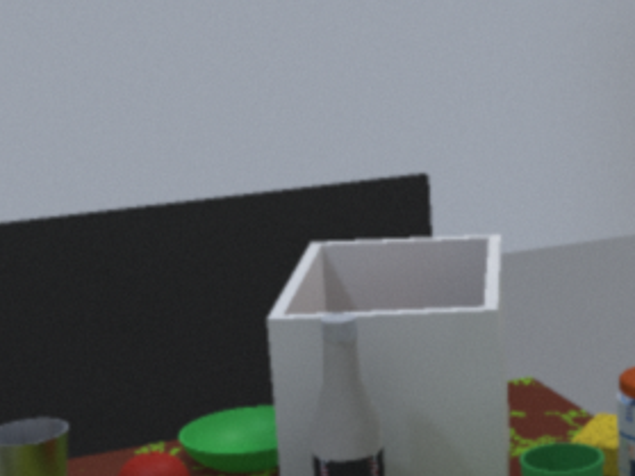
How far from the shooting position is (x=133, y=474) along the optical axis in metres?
1.485

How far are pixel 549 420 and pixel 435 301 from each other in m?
0.197

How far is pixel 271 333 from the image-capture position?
1359mm

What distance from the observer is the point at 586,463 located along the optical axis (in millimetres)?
1288

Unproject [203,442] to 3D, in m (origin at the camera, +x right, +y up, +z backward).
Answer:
(-0.119, -0.218, -1.668)

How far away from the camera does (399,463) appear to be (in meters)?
1.371

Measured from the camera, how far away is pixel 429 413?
1358mm

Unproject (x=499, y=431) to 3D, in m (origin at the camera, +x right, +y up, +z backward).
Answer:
(0.160, -0.172, -1.354)

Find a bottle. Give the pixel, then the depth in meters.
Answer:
(351,458), 1.297 meters

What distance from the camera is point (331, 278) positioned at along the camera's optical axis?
1.641 m

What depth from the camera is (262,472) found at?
5.286ft

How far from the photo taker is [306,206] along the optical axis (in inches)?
82.47
